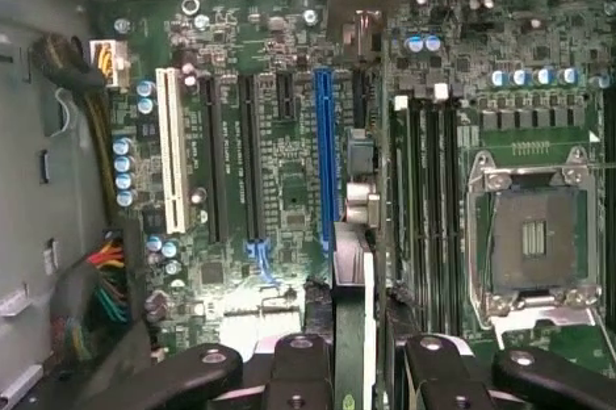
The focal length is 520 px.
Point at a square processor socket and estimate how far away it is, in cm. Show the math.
Location: (533, 258)
Opposite edges: (534, 290), (535, 191)
Span in pixels = √((535 − 534)² + (290 − 191)²) = 99 px
Actual span ≈ 5.7 cm
Depth = focal length × actual span ÷ span in pixels = 520 × 5.7 ÷ 99 = 29.9 cm
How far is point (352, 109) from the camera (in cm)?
28.4
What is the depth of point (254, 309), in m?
0.287
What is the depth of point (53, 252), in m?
0.224
